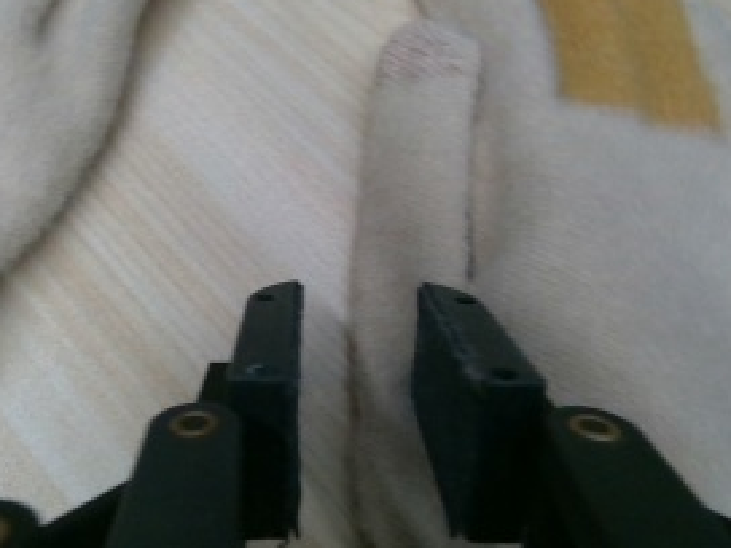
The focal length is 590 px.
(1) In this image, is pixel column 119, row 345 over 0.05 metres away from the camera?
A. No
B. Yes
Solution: B
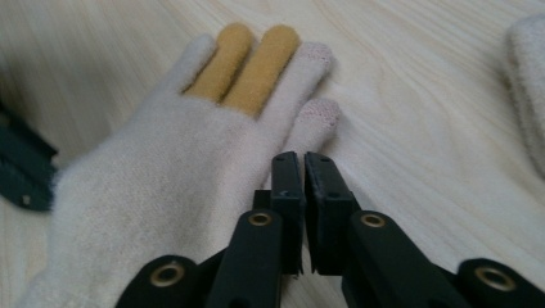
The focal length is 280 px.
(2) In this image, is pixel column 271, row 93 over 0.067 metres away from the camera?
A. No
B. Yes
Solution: B
